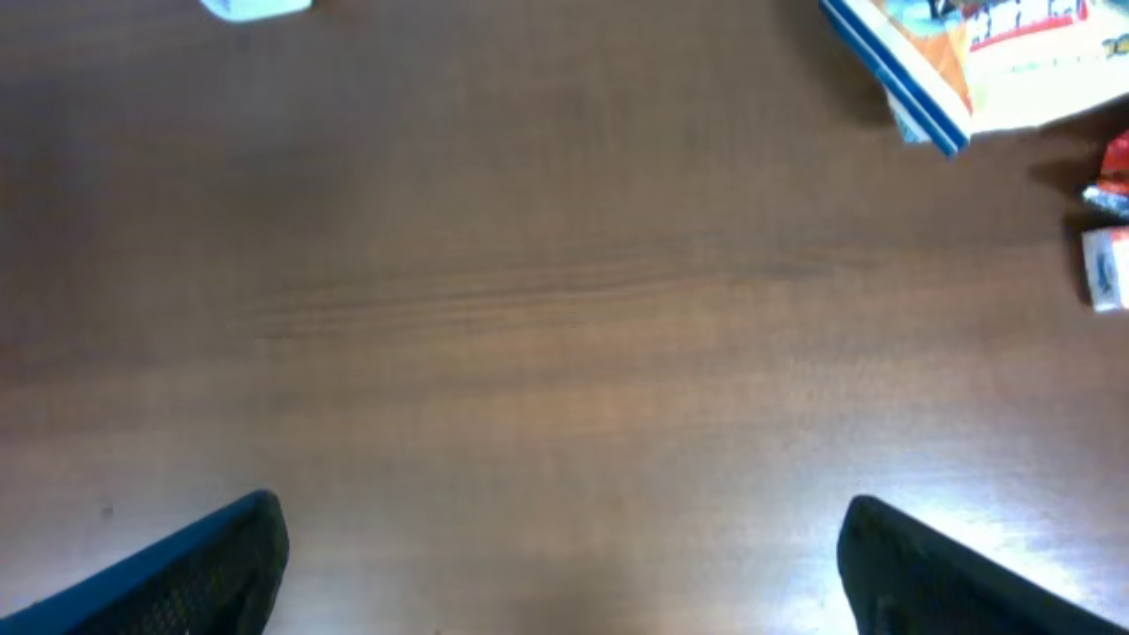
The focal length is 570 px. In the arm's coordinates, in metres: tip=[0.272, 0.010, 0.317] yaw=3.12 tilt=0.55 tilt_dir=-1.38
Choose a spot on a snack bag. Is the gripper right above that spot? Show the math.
Snack bag: pixel (990, 64)
Spot straight below the gripper: (617, 410)
Error right in the image ≈ 0.245 m
Error up in the image ≈ 0.231 m
Image right, in the arm's axes = (cos(yaw), sin(yaw)) = (cos(3.12), sin(3.12)) = (-1.000, 0.022)
Image up, in the arm's axes = (-sin(yaw), cos(yaw)) = (-0.022, -1.000)
Move = error right × image right + error up × image up = 0.245 × (-1.000, 0.022) + 0.231 × (-0.022, -1.000) = (-0.250, -0.226) m
Goal = tip + move = (0.272, 0.010) + (-0.250, -0.226) = (0.022, -0.216) m
Distance to move = √((-0.250)² + (-0.226)²) = 0.337 m
Lined up (within 0.02 m)? 0.337 ≥ 0.02, so no
